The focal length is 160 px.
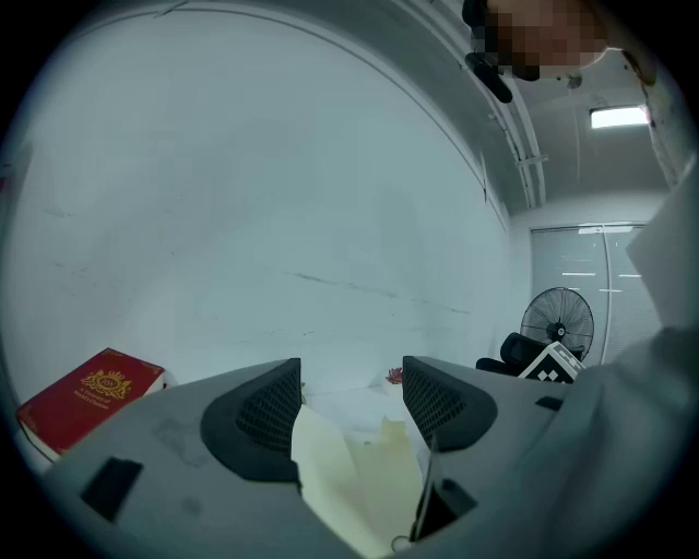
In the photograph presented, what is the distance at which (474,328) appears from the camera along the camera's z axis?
0.930m

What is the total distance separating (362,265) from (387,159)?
15.64 inches

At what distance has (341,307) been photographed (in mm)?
420

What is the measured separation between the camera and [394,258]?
0.516 metres

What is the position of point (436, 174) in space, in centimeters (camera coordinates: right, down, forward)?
(41.0, -50.7, 66.7)

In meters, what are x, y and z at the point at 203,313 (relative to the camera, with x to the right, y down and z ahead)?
(-0.293, 0.070, 0.259)

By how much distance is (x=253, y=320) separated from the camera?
31.2cm

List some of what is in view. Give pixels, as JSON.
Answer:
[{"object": "folder", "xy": [355, 468]}]

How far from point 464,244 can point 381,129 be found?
0.713m

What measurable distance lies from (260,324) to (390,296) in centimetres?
37.1

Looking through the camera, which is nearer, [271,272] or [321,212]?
[271,272]

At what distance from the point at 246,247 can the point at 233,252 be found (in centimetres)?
2.9

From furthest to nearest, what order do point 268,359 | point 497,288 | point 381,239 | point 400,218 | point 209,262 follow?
point 497,288, point 400,218, point 381,239, point 268,359, point 209,262

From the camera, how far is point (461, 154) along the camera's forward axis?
867 millimetres

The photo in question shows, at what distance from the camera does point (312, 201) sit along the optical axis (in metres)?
0.375

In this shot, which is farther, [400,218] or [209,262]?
[400,218]

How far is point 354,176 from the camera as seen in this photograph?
0.433 m

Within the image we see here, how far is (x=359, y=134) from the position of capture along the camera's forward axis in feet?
1.441
